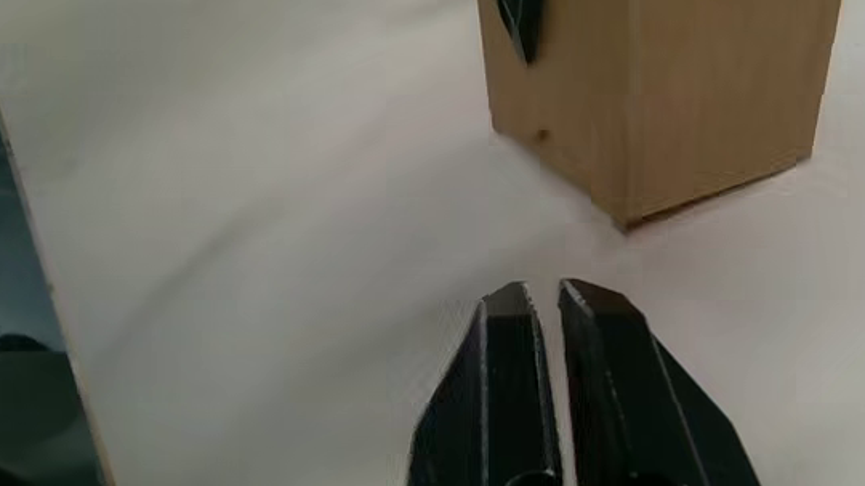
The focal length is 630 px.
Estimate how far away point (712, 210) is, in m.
0.205
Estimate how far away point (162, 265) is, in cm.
21.6
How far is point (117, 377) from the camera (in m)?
0.192
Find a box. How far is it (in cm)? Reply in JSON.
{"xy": [697, 68], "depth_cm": 17.5}
